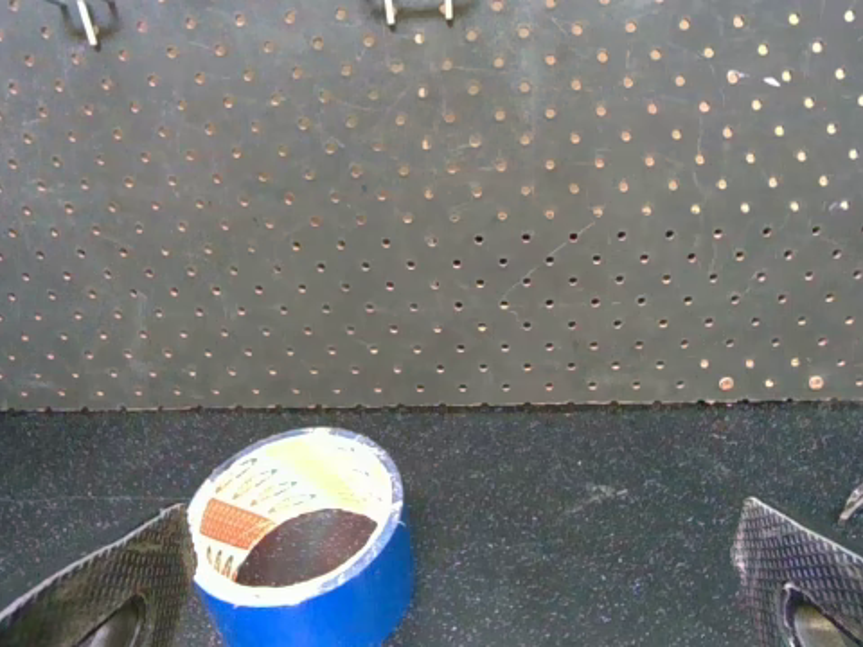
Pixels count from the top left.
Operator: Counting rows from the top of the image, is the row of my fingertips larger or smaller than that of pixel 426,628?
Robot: The row number is smaller for the fingertips.
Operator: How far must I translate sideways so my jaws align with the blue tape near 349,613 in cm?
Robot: Just about 4.4 centimeters to the left.
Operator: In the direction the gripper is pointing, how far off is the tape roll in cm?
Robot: About 14.2 centimeters.
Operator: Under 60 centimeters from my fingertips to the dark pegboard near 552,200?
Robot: Yes.
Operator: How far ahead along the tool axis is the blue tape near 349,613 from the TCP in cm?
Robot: I'd say 6.6 centimeters.
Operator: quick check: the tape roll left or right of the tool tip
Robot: Left, I think.
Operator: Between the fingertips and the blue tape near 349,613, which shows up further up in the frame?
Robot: In the frame, the fingertips appear further up.
